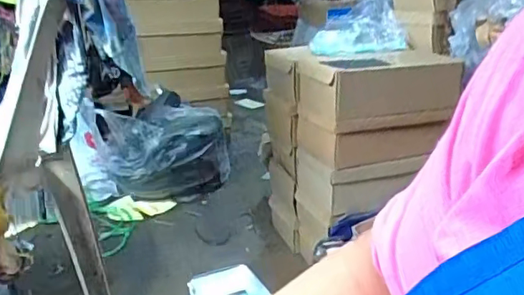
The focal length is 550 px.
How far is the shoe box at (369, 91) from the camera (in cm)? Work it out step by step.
Opposite edges: (298, 94), (461, 88)
True size ≈ 36.7 cm
Size in pixels = √((461 - 298)² + (94 - 88)²) = 163 px
Depth = focal length · true size / size in pixels = 550 · 36.7 / 163 = 123.8 cm
